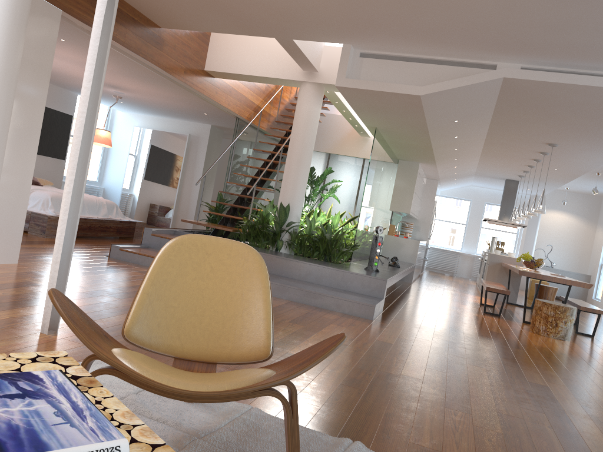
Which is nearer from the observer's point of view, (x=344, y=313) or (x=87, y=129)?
(x=87, y=129)

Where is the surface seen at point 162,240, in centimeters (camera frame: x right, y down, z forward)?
(-173, 18, 649)

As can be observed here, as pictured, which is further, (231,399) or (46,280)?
(46,280)

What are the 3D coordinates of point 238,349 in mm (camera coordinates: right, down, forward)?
(-237, 468, 1972)

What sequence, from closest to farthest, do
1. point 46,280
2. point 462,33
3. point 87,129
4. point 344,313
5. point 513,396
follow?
point 87,129 → point 513,396 → point 46,280 → point 462,33 → point 344,313

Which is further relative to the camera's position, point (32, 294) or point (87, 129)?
point (32, 294)

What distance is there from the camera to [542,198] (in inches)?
291

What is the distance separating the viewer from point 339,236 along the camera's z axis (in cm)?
648

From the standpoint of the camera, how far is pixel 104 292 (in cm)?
414

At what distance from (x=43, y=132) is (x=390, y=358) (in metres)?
8.01

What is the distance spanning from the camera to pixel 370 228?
8325 mm

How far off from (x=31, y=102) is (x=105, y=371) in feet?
12.1

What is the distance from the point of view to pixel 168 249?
209cm

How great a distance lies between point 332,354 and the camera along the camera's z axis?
3.54 metres

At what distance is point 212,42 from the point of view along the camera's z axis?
23.2 feet

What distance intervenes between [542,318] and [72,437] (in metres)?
6.48

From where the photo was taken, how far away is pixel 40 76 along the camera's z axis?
14.8 ft

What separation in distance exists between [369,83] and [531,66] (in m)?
1.54

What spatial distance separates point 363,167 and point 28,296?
8.12m

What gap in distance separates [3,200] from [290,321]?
8.56ft

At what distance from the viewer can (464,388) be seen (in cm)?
331

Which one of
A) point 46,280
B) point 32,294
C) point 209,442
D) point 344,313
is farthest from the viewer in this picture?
point 344,313

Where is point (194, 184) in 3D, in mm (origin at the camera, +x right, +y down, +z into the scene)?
(-2197, -849, 10673)
